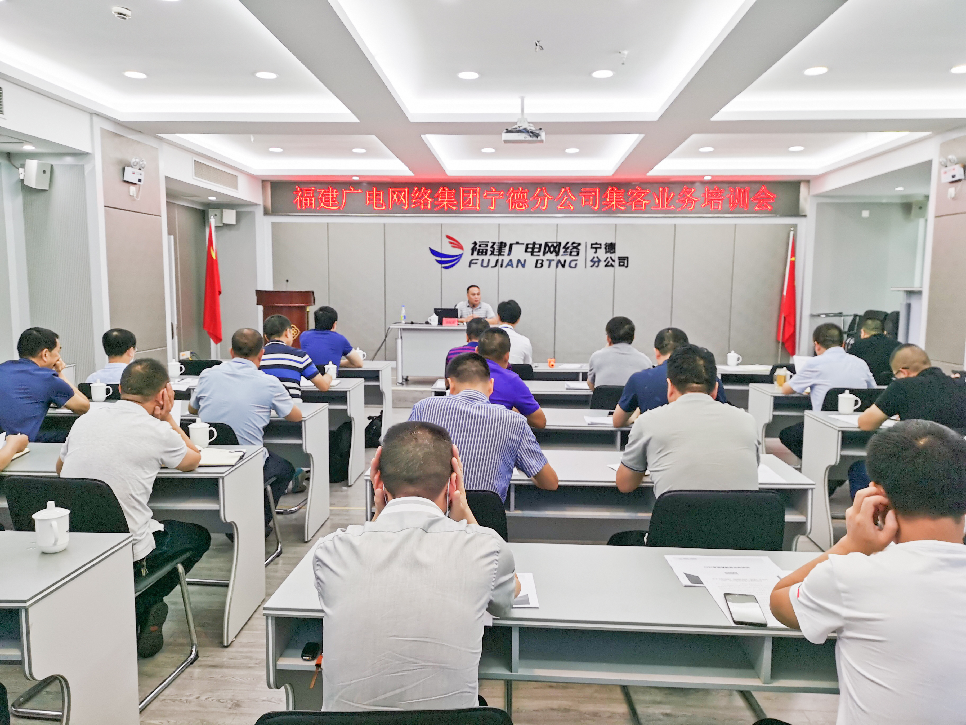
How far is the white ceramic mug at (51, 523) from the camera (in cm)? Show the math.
Edges: (51, 500), (51, 553)
True span ≈ 15.2 cm
Apparent span = 553 - 500 = 53 px
Focal length ≈ 750 px
Distance from the camera = focal length · true span / apparent span = 750 · 15.2 / 53 = 215.1 cm
